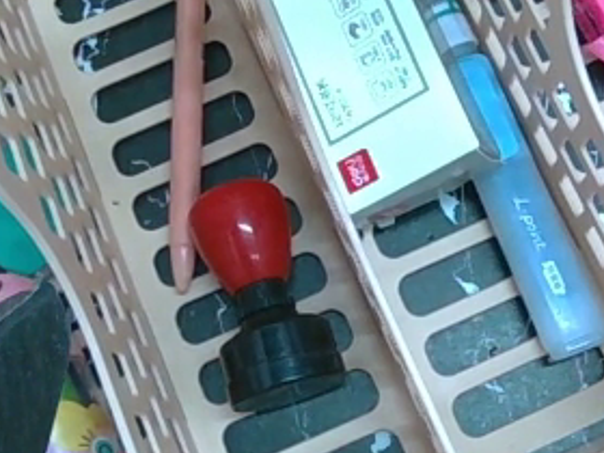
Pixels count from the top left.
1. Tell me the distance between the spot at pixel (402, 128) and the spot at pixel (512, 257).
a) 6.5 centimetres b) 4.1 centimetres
a
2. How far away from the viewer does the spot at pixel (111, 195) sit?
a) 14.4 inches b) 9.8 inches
a
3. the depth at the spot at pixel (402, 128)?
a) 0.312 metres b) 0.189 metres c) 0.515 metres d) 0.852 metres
a
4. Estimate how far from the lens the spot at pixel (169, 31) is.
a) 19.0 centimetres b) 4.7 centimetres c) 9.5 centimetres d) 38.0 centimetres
d
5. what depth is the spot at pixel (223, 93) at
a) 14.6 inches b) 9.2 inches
a
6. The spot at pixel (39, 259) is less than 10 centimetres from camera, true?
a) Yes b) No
b
